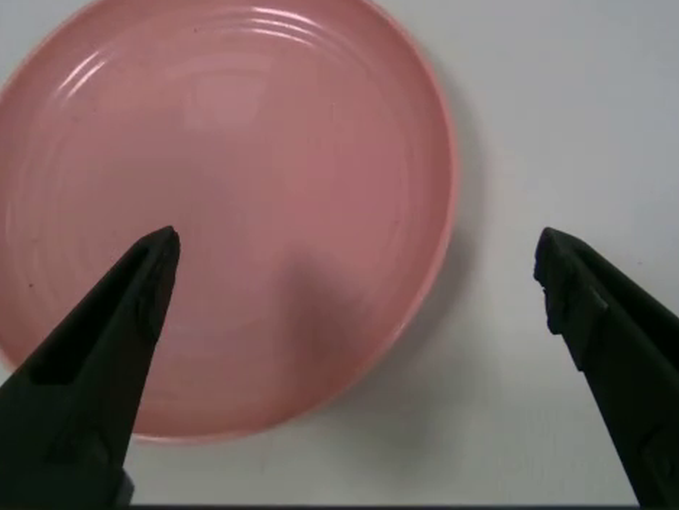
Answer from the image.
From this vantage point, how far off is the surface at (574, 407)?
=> 14.8 centimeters
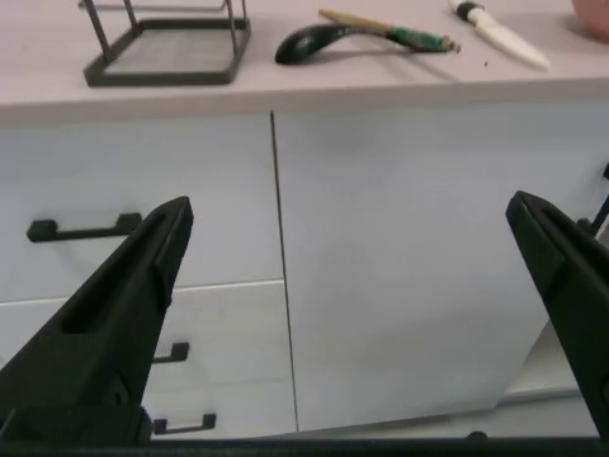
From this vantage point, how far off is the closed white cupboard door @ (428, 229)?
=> 46.4 centimeters
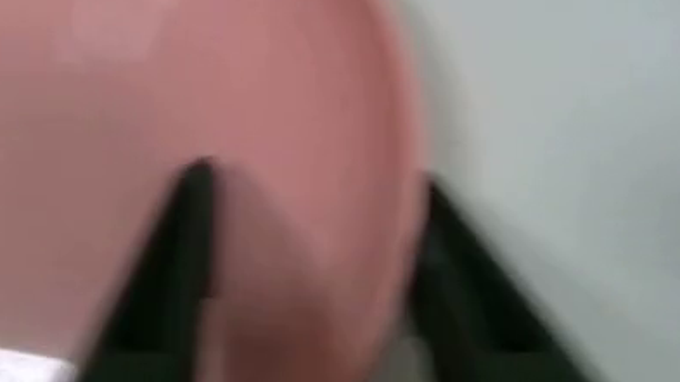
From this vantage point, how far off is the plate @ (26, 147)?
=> 13.4 centimeters
